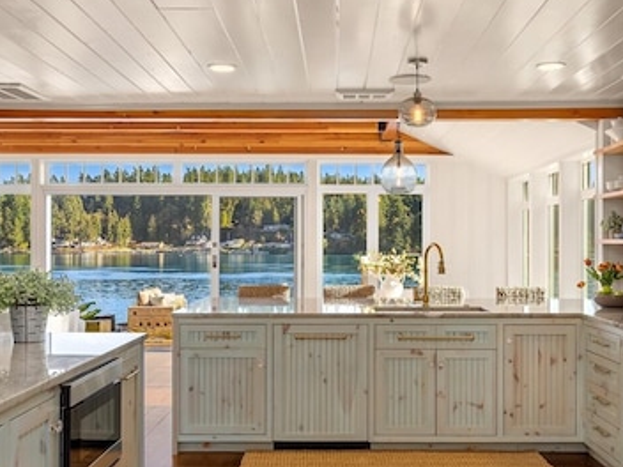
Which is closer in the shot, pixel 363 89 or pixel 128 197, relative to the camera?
pixel 363 89

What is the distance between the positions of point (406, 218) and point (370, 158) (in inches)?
37.5

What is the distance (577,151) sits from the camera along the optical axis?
20.5 ft

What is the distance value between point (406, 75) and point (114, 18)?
1717 mm

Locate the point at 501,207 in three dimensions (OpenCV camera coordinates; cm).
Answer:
(251, -34, 900)

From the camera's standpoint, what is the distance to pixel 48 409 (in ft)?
7.55

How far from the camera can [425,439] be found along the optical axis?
14.3 ft

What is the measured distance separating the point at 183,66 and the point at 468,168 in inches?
223

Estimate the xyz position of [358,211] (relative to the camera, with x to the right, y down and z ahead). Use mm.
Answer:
(632, -293, 9229)

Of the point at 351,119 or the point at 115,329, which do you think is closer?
the point at 351,119

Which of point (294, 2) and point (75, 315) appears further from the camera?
point (75, 315)

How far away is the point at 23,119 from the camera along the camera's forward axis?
228 inches

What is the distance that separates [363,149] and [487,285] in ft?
8.02

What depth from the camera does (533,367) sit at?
170 inches

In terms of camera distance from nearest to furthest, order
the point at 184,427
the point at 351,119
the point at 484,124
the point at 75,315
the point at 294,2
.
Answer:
the point at 294,2 < the point at 184,427 < the point at 351,119 < the point at 484,124 < the point at 75,315

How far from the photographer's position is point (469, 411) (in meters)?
4.34

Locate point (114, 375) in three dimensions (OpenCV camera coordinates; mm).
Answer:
(-791, 578, 2916)

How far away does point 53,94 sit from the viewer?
17.1 feet

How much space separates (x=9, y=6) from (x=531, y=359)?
344 centimetres

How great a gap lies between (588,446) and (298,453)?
1.81 metres

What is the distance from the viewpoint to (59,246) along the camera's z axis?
947cm

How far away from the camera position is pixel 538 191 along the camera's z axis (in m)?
7.70

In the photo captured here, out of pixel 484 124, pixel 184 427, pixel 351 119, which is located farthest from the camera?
pixel 484 124
